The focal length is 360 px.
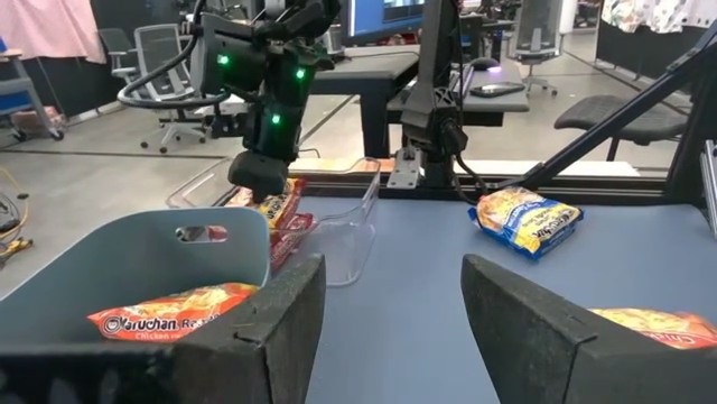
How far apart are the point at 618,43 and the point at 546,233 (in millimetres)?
5677

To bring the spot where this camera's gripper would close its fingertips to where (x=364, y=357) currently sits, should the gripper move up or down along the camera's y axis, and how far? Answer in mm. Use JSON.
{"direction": "down", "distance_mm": 127}

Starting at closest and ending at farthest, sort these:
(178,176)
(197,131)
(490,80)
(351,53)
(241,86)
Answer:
(241,86)
(490,80)
(351,53)
(178,176)
(197,131)

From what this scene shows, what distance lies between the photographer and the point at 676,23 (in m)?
3.85

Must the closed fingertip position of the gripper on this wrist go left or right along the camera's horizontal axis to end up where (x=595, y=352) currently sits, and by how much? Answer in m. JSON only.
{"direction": "right", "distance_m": 0.025}

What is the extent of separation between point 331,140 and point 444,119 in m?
2.86

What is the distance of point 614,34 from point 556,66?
75.8cm

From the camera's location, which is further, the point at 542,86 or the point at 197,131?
the point at 542,86

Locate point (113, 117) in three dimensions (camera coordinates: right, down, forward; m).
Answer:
(-3.343, -1.184, 4.842)

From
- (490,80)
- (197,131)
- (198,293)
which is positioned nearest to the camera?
(198,293)

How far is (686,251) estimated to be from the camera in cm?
44.0

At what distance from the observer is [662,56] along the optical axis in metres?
4.05

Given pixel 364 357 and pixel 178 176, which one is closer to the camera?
pixel 364 357

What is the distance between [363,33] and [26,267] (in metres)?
2.29

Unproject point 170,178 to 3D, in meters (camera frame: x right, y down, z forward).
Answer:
(-1.534, -0.211, 2.900)

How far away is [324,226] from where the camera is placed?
557mm

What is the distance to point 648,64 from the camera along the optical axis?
4246 millimetres

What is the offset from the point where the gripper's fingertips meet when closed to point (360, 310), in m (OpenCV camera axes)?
(-0.012, 0.097, 0.294)

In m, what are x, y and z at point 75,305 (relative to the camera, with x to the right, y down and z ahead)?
(-0.266, 0.093, 0.333)

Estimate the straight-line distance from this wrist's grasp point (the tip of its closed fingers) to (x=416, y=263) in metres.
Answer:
0.37

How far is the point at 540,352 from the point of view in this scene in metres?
0.07

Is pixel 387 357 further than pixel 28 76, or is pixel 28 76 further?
pixel 28 76

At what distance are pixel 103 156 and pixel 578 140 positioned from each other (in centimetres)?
409.4

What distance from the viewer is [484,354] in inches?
3.59

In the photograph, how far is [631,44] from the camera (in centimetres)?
447.5

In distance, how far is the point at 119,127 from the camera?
437.0 centimetres

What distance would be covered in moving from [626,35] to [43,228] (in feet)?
20.71
